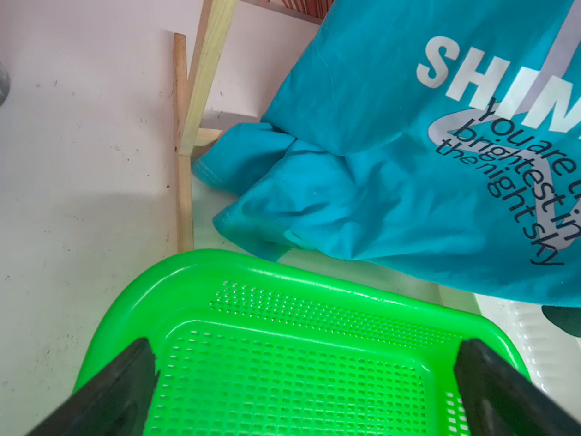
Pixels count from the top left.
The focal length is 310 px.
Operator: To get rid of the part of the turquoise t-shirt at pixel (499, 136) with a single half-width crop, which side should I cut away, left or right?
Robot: right
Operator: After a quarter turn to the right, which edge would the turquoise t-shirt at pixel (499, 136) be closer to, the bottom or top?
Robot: bottom
